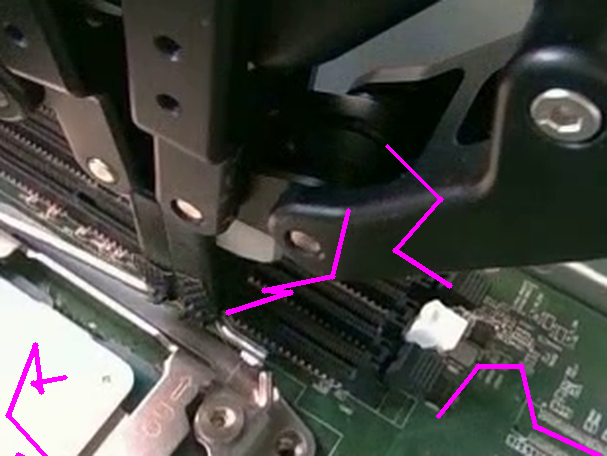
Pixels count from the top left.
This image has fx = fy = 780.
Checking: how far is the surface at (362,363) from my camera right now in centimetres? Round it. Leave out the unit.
15
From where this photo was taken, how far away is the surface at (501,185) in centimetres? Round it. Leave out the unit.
8
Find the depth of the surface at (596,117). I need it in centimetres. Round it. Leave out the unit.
7
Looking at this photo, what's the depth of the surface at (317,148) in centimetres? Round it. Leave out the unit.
11
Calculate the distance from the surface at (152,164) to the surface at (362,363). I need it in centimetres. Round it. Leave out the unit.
6
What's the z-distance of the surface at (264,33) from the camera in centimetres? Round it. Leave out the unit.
8
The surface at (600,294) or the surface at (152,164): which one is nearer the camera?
surface at (152,164)
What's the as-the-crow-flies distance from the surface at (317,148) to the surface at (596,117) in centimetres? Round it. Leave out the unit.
5
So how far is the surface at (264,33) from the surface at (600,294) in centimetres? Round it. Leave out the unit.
11
